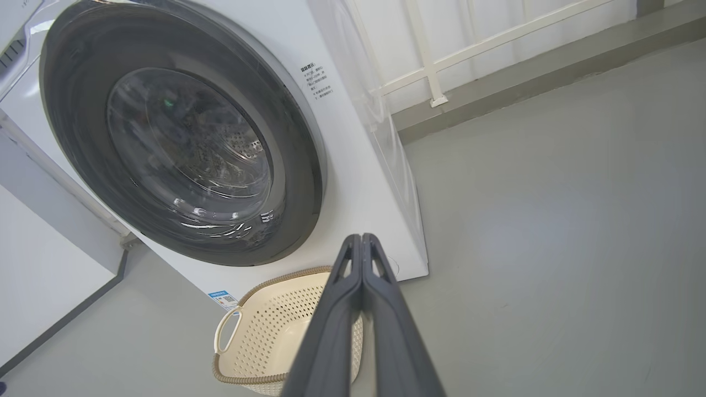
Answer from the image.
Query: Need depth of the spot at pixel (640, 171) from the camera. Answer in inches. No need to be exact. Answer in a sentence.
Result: From the lens, the spot at pixel (640, 171) is about 21 in away.
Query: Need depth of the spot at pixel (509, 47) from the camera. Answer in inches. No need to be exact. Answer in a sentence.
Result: From the lens, the spot at pixel (509, 47) is about 41 in away.
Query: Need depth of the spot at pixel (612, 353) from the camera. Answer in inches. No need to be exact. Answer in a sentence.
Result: From the lens, the spot at pixel (612, 353) is about 13 in away.
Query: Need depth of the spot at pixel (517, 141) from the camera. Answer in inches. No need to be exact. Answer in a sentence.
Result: From the lens, the spot at pixel (517, 141) is about 32 in away.
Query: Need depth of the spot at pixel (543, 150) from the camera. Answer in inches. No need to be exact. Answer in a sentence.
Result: From the lens, the spot at pixel (543, 150) is about 28 in away.
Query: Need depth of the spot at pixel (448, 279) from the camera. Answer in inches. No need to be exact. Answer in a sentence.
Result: From the lens, the spot at pixel (448, 279) is about 21 in away.
